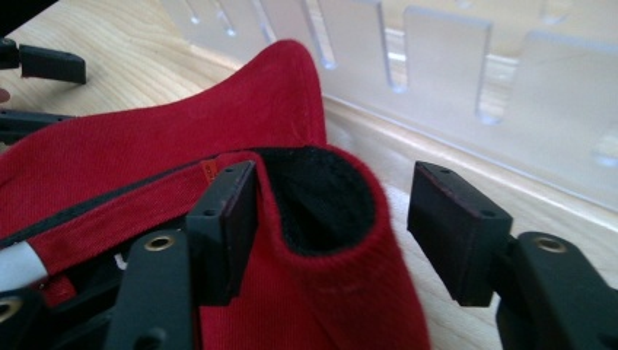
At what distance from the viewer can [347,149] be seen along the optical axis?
168mm

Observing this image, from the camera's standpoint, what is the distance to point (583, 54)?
0.085m

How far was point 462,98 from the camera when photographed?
124mm

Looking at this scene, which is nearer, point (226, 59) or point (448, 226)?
point (448, 226)

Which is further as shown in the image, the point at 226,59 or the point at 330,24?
the point at 226,59

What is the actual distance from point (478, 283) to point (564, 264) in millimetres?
19

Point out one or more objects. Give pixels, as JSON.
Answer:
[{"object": "cap", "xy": [321, 212]}]

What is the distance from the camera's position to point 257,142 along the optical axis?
0.573ft

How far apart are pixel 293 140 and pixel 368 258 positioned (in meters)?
0.105

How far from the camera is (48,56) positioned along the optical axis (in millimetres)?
238

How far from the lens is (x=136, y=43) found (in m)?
0.277

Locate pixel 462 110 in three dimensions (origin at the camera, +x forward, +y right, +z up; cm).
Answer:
(12.9, 6.3, 2.6)

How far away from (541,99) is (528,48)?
21mm

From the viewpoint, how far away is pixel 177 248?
0.066 meters

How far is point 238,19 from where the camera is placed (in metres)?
0.182

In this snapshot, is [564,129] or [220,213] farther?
[564,129]

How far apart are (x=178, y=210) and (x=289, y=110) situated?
74 mm

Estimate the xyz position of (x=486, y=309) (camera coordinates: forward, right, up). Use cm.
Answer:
(11.9, 6.7, -5.1)
